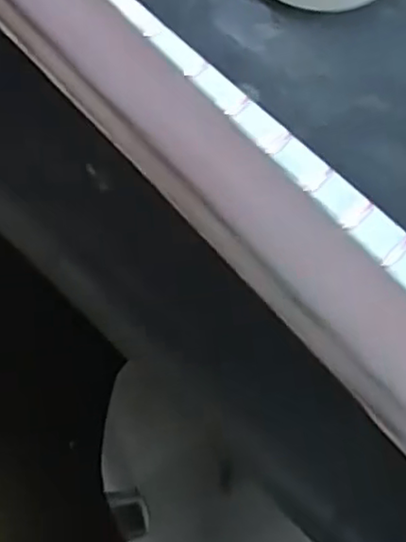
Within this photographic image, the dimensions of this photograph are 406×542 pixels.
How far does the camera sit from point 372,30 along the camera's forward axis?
0.319 m

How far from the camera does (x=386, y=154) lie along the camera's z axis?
29.8 cm

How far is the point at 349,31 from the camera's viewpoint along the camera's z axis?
320 millimetres

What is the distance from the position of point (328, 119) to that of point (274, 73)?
0.036m

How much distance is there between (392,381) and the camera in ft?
0.632

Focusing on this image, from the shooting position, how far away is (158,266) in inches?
12.89

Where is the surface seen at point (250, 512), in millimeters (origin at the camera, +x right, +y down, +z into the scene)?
(67, 309, 916)

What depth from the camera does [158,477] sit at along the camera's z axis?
3.192 feet

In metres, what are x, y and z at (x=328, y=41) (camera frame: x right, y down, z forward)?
(0.065, -0.118, 0.320)

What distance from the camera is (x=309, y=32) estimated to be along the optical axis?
0.322 metres

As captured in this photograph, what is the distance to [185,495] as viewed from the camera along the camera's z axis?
944 millimetres

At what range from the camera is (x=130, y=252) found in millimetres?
328

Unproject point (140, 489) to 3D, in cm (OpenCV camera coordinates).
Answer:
(-8.2, 29.2, 96.8)
